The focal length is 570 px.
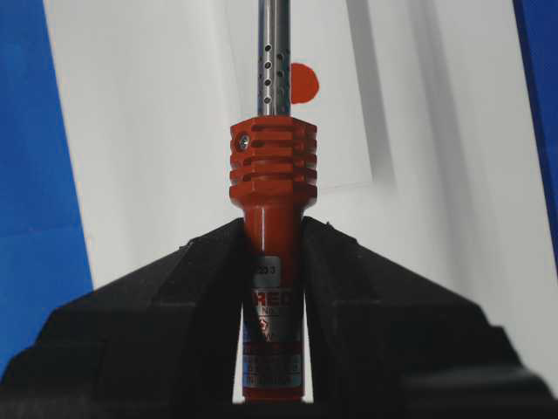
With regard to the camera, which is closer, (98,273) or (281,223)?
(281,223)

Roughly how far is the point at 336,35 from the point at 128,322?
210 millimetres

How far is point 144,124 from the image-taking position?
274mm

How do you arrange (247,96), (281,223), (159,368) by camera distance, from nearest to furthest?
(159,368) → (281,223) → (247,96)

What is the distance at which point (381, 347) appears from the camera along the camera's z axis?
73mm

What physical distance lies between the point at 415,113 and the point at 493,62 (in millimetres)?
46

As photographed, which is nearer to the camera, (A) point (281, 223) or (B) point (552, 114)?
(A) point (281, 223)

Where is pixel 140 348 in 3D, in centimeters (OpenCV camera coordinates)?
(-1.7, 1.7, 7.3)

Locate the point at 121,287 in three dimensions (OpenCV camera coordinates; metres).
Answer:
(-0.025, 0.011, 0.092)

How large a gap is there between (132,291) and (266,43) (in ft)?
0.30

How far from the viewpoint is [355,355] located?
0.07 meters

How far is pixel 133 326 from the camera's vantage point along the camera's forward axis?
0.08 meters

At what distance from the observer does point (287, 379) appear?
14.1 centimetres

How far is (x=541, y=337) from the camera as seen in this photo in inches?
10.74

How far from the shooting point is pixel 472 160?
27.5 cm

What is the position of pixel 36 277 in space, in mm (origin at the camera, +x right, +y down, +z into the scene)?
(-118, 29, 278)

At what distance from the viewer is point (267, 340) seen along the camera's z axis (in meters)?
0.14

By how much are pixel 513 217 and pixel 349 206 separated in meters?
0.08

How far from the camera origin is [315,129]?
15.7 centimetres

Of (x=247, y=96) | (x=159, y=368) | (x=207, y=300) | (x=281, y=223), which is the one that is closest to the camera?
(x=159, y=368)

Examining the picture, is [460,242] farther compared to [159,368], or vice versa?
[460,242]

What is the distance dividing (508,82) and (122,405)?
10.41 inches
